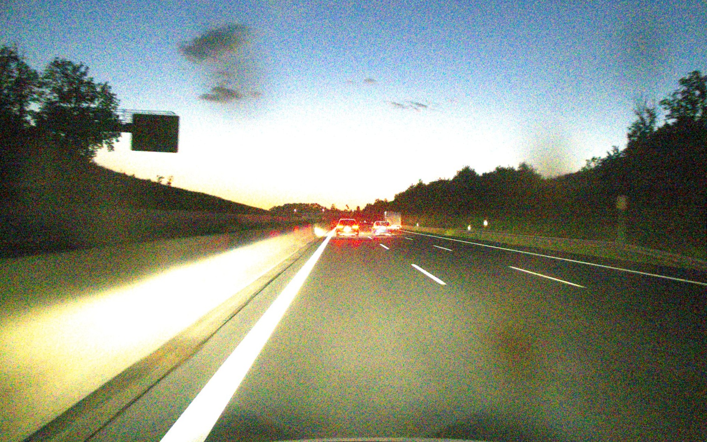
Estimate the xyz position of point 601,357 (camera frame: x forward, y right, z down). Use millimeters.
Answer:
(6889, 2808, 1543)

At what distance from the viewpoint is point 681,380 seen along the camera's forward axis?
5.95 meters

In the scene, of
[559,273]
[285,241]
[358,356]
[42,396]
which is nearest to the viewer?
[42,396]

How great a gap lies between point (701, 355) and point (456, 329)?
3.09 meters

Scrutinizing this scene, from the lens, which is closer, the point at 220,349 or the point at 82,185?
the point at 220,349

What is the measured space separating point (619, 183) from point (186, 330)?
49.7m

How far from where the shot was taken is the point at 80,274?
541 cm

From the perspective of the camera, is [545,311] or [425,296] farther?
[425,296]

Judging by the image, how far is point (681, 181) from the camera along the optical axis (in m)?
39.6

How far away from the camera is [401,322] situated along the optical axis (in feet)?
29.7

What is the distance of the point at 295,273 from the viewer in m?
17.0

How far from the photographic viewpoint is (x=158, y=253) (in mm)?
7790

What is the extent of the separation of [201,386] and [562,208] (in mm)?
54984

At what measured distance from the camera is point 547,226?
49760 mm

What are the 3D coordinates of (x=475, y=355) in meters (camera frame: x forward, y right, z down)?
(7.01, 1.38, 1.55)

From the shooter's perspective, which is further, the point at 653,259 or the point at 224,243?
the point at 653,259

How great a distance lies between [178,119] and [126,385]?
4510cm

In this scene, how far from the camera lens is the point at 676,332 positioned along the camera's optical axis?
8.57 m

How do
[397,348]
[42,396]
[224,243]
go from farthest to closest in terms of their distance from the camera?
[224,243]
[397,348]
[42,396]

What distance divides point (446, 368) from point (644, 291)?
31.2 ft

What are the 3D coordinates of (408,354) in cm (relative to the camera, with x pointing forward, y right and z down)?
(692, 58, 152)

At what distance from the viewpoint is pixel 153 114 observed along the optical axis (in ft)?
156

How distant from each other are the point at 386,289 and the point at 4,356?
9966 mm
